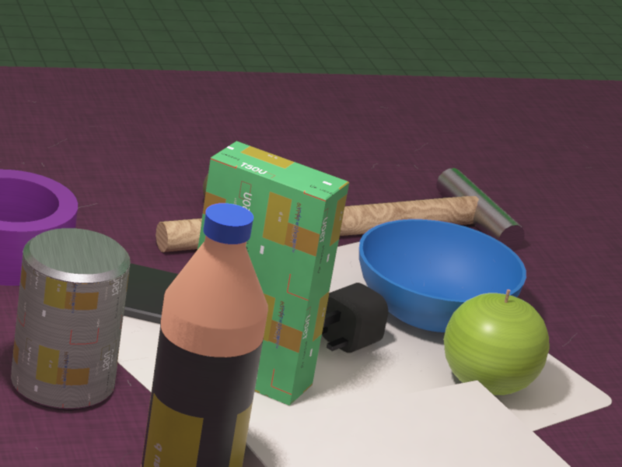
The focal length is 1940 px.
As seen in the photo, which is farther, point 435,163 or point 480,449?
point 435,163

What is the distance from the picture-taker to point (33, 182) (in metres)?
1.560

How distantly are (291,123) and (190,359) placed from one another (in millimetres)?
669

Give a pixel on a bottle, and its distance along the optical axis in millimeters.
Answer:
(207, 351), 1216 millimeters

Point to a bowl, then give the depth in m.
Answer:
(435, 268), 1.606 m

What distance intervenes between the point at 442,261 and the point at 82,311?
1.282 ft

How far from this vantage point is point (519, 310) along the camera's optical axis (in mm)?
1443

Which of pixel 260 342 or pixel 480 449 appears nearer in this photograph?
pixel 260 342

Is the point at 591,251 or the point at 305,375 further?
the point at 591,251

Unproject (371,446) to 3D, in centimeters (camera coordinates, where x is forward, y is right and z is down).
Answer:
(132.9, 4.1, 14.6)

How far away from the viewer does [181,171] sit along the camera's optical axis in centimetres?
173.0

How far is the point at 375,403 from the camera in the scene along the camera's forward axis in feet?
4.525

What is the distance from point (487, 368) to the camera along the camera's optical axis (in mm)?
1431

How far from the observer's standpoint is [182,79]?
75.40 inches

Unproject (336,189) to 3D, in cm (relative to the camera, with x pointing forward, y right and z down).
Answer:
(135.0, 1.8, -3.1)

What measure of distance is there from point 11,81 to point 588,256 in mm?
573

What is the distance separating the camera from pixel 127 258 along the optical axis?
134.7 centimetres

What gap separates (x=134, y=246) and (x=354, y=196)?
0.240 meters

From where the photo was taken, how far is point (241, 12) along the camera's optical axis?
4127 mm
